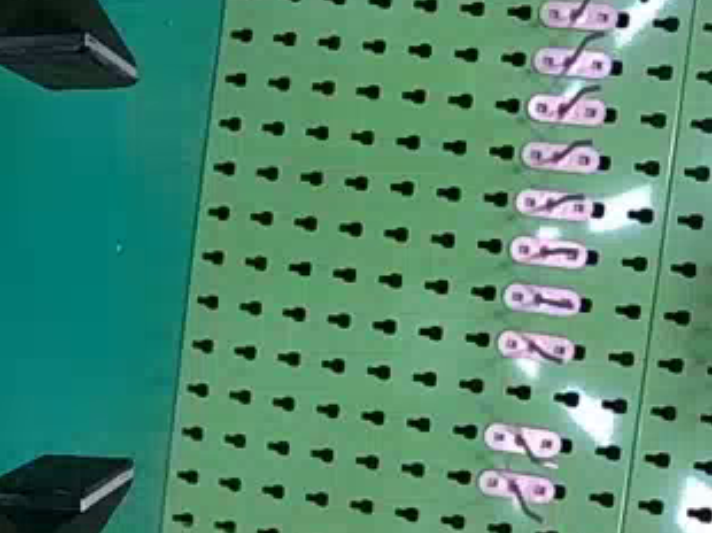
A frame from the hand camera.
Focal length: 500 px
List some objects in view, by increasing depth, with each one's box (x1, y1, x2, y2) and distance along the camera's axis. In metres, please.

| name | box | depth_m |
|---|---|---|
| pink plastic clip | [503, 283, 581, 317] | 0.631 |
| pink plastic clip | [517, 191, 595, 223] | 0.633 |
| pink plastic clip | [533, 48, 613, 80] | 0.635 |
| pink plastic clip | [510, 237, 590, 269] | 0.636 |
| pink plastic clip | [485, 423, 563, 459] | 0.637 |
| pink plastic clip | [528, 94, 606, 126] | 0.640 |
| pink plastic clip | [478, 471, 556, 505] | 0.640 |
| pink plastic clip | [498, 331, 576, 363] | 0.641 |

